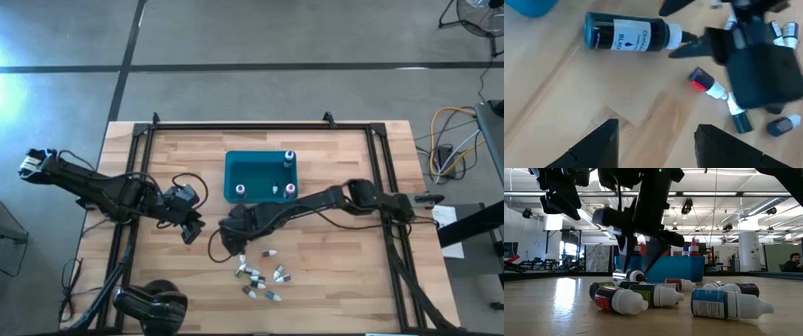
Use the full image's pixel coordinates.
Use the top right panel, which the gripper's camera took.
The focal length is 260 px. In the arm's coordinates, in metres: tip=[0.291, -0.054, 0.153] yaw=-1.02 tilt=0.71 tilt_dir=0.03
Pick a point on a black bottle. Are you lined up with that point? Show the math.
Black bottle: at (627, 35)
Where the gripper would land, going straight down: (586, 143)
Error right in the picture ≈ 0.025 m
Error up in the picture ≈ 0.098 m
Picture right, in the arm's axes = (cos(yaw), sin(yaw)) = (cos(-1.02), sin(-1.02)) = (0.523, -0.852)
Picture up, in the arm's axes = (-sin(yaw), cos(yaw)) = (0.852, 0.523)
Move = error right × picture right + error up × picture up = 0.025 × (0.523, -0.852) + 0.098 × (0.852, 0.523) = (0.097, 0.030) m
Goal = tip + move = (0.291, -0.054) + (0.097, 0.030) = (0.388, -0.024) m
Length of the move = √(0.097² + 0.030²) = 0.102 m
Lined up (within 0.02 m)? 0.102 ≥ 0.02, so no
